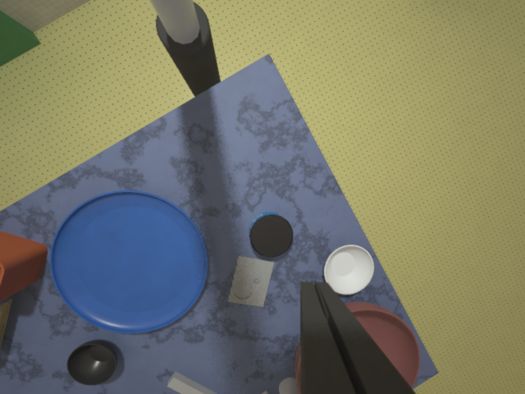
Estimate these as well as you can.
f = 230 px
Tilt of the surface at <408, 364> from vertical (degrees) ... 12
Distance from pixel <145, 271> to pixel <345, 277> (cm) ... 41.0
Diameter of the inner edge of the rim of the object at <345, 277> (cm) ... 10.0
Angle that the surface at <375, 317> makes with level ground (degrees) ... 35
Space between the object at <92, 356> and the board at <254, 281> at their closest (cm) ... 22.9
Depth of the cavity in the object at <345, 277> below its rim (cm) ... 2.8
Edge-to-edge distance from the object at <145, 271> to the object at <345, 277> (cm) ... 23.0
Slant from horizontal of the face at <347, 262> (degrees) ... 0
